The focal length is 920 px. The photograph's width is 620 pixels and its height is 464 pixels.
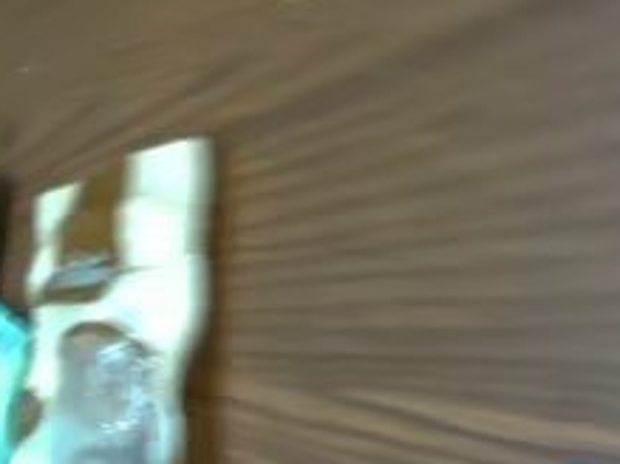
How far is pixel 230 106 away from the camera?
36.1cm

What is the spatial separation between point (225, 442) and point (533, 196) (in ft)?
0.498

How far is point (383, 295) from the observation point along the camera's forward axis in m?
0.302

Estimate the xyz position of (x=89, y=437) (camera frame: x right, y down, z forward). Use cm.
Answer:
(-9.0, 8.4, 37.1)

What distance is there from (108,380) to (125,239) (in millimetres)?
57

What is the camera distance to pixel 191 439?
0.365 m

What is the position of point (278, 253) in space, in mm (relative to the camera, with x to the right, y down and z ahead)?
(-12, 7, 338)

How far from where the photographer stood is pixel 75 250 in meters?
0.402

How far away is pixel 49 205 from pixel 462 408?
255 millimetres

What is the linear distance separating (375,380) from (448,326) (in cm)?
3.3

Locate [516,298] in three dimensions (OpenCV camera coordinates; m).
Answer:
(0.054, 0.018, 0.271)

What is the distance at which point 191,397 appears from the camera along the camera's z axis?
0.366 m

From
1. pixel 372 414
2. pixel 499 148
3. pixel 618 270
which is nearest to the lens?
pixel 618 270

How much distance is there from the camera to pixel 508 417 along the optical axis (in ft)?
0.886

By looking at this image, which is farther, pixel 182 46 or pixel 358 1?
pixel 182 46

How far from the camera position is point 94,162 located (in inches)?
16.94

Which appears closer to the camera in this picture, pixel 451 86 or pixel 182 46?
pixel 451 86

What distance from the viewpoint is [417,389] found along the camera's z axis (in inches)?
11.47

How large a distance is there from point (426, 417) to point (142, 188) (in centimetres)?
14.8

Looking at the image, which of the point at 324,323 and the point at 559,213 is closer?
the point at 559,213

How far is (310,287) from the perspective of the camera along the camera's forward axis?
0.325 metres

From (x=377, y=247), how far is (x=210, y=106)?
0.342 feet

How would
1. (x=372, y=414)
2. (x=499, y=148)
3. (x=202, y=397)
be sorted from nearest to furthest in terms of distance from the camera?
(x=499, y=148) < (x=372, y=414) < (x=202, y=397)
